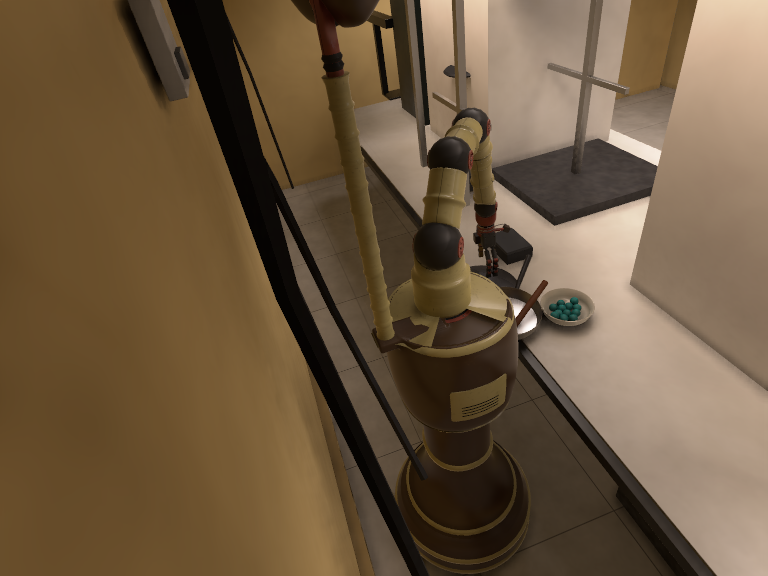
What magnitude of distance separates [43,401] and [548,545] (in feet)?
6.592

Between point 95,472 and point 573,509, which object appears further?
point 573,509

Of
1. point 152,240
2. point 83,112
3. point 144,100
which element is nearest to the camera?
point 83,112

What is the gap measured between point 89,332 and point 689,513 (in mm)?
1322

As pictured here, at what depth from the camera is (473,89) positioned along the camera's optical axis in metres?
2.459

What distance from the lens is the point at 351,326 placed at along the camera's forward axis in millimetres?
2939

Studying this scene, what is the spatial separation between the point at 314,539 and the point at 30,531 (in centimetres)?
82.0

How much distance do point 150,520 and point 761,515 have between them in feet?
4.420

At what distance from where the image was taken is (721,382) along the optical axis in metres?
1.360

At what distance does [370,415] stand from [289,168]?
298.3cm

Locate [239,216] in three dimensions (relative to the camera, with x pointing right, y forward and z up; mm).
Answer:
(-450, 1440, 223)

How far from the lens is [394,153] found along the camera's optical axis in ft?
9.910

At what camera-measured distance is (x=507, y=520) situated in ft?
5.579

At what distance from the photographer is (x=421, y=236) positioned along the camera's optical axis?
3.768 ft

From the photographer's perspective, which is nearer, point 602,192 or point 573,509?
point 573,509

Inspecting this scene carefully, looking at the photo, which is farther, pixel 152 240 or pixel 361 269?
pixel 361 269

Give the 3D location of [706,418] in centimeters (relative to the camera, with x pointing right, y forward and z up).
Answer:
(89.3, 128.0, -36.1)

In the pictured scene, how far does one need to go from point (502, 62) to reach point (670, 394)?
1.696m

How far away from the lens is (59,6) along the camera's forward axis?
0.411 meters

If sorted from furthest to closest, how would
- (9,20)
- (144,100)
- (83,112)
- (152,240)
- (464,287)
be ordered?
(464,287)
(144,100)
(152,240)
(83,112)
(9,20)

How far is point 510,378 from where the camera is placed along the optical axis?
1266mm

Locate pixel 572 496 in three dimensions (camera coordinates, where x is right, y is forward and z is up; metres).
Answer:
(0.787, 1.929, -0.871)

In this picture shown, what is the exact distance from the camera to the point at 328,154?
4.612 meters
